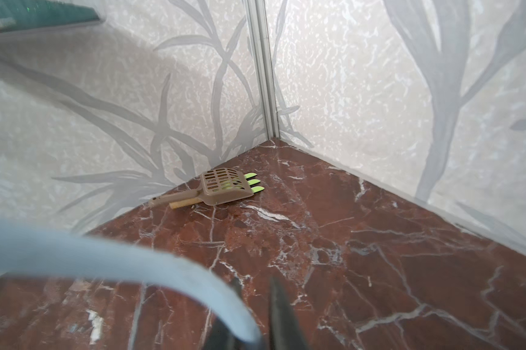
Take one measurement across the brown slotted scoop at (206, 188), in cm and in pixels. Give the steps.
Actual size ~ 19.7 cm
Endpoints: (147, 203), (246, 179)
Size in pixels = sqrt((246 - 147)**2 + (203 - 179)**2) = 102 px
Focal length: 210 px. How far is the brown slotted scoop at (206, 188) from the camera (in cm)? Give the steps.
Depth = focal length * actual size / size in pixels = 210 * 19.7 / 102 = 40.6 cm
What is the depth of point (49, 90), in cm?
35.9
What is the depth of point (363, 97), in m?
0.369
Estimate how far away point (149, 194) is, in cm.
51.6
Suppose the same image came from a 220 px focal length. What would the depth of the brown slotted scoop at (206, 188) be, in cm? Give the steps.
Depth = focal length * actual size / size in pixels = 220 * 19.7 / 102 = 42.5 cm
